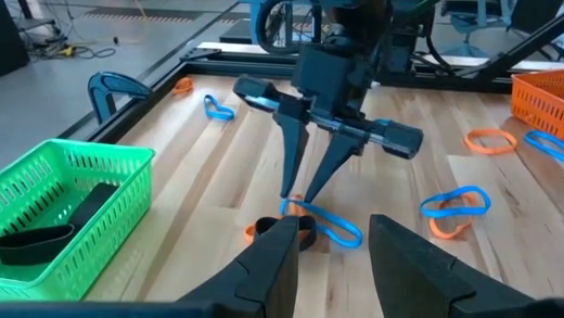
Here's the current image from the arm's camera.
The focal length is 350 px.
For the spot at pixel (551, 65) versus the spot at pixel (12, 150), closer to the camera is the spot at pixel (551, 65).
The spot at pixel (461, 289) sits 59 millimetres from the camera.
The direct distance between the spot at pixel (551, 65) and the spot at pixel (344, 212) works out to 607 millimetres.
